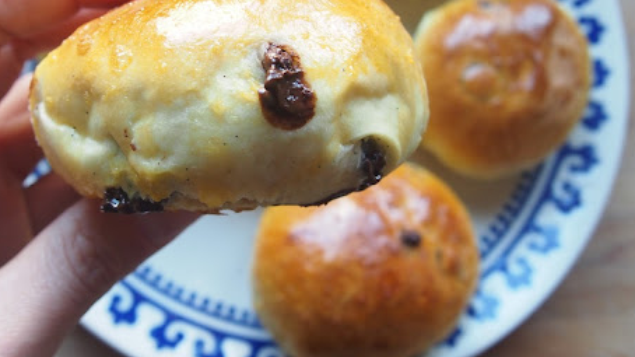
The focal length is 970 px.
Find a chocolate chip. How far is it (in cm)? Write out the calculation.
Position in the image: (286, 90)
Opposite edges: (276, 44), (294, 129)
Span in the image = √((294 − 276)² + (129 − 44)²) = 87 px
Real span ≈ 1.7 cm
Distance from the camera = focal length × real span ÷ span in the image = 970 × 1.7 ÷ 87 = 19.0 cm
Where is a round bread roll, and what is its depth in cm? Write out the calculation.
Position in the image: (232, 93)
Opposite edges: (34, 118), (420, 70)
Span in the image = √((420 − 34)² + (118 − 70)²) = 389 px
Real span ≈ 7.8 cm
Distance from the camera = focal length × real span ÷ span in the image = 970 × 7.8 ÷ 389 = 19.4 cm
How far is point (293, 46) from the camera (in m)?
0.192
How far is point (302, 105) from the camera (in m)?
0.187
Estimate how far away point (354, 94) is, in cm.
19.5
